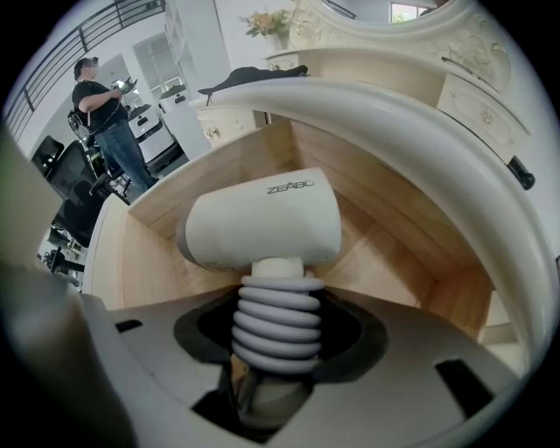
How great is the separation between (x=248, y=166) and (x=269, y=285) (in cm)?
16.1

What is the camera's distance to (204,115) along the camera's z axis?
269 mm

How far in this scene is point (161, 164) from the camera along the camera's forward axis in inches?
64.61

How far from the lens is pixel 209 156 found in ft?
0.458

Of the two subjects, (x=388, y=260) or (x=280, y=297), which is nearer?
(x=280, y=297)

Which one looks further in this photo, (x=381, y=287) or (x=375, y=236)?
(x=375, y=236)

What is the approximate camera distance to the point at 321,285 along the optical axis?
0.240 ft

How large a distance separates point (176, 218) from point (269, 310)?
17.4 cm

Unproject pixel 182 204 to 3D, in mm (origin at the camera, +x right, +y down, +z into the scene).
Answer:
(-128, -24, 151)

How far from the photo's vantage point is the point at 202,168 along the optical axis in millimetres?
143

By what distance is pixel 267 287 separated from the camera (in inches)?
2.69

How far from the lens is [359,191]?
0.472ft

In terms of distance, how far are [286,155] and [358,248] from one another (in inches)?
6.74

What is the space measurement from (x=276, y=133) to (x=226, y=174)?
9.3cm

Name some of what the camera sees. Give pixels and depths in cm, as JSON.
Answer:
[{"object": "white hair dryer", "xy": [262, 224], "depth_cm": 7.0}, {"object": "open wooden drawer", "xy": [385, 254], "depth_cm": 12.5}]

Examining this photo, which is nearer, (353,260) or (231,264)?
(231,264)

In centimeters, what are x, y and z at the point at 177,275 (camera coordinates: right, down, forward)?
(-13.3, 6.9, 14.0)

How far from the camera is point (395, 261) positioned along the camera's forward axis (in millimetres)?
119
